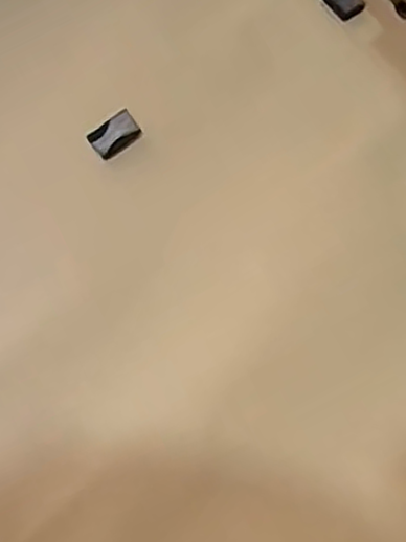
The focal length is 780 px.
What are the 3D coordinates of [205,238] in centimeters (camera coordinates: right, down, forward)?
(0.1, -1.4, 33.5)

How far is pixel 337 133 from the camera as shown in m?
0.355

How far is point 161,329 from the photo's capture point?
0.326 metres

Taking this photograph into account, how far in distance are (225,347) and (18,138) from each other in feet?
0.413

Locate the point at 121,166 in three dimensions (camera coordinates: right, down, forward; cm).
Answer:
(-3.5, -4.5, 33.8)

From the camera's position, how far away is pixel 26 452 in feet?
1.014

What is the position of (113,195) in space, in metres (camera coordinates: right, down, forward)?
(-0.039, -0.033, 0.337)

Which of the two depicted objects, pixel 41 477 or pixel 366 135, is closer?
pixel 41 477

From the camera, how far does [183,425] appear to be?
1.050ft

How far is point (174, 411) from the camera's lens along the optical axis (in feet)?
1.050

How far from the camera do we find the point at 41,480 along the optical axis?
308 mm

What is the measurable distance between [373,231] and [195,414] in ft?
0.357

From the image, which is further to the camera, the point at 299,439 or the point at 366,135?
the point at 366,135

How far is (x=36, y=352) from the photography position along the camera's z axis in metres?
0.319

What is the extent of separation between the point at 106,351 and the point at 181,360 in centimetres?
3.0

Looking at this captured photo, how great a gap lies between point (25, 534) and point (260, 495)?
8.9cm

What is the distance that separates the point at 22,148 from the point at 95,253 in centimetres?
5.8

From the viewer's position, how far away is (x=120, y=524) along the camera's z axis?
31.1 centimetres

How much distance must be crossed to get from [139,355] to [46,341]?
38 mm

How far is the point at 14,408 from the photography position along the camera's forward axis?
0.312 m

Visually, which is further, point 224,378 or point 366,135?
point 366,135
